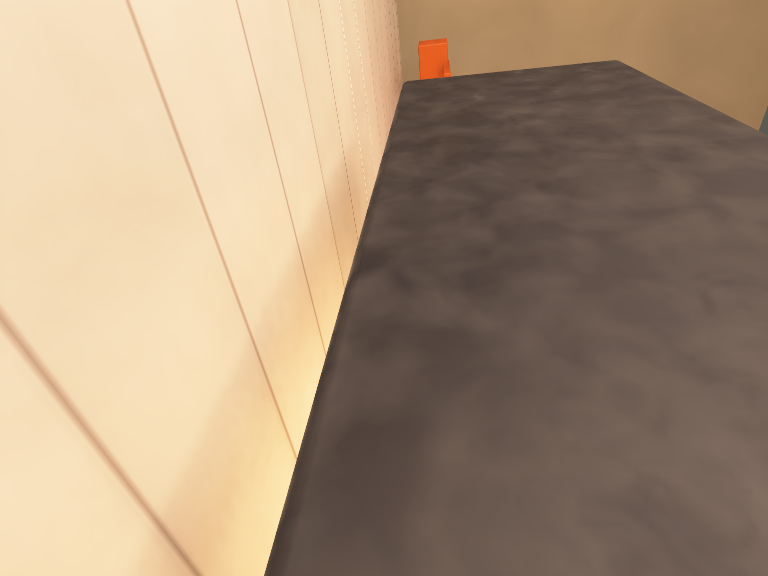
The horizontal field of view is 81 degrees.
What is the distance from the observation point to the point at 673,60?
202.3cm

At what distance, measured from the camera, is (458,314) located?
214 millimetres

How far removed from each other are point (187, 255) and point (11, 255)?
0.373ft

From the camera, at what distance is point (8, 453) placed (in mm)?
161

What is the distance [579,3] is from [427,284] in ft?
7.37

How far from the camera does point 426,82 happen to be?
664mm

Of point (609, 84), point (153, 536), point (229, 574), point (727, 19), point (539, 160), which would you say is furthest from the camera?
point (727, 19)

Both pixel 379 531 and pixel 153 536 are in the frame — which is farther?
pixel 153 536

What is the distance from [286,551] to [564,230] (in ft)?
0.73

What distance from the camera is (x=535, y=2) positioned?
194.6cm

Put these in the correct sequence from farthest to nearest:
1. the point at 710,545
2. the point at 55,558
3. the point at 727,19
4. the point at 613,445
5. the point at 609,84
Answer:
1. the point at 727,19
2. the point at 609,84
3. the point at 55,558
4. the point at 613,445
5. the point at 710,545

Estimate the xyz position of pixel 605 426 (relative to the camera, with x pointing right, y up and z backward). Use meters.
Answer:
(0.077, -0.048, -0.156)

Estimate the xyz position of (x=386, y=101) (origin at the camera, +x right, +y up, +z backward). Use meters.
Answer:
(0.007, 0.554, -1.331)

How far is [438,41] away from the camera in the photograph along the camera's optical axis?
1545 millimetres

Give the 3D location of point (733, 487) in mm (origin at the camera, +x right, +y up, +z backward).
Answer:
(104, -60, -134)

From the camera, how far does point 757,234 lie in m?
0.24

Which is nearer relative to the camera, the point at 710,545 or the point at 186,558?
the point at 710,545

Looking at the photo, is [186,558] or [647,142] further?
[647,142]

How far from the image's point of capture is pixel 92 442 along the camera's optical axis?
0.652 feet

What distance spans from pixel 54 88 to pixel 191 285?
126 millimetres

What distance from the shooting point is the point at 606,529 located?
12.8 cm

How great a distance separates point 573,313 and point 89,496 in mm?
230

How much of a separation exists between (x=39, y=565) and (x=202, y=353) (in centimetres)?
13.5
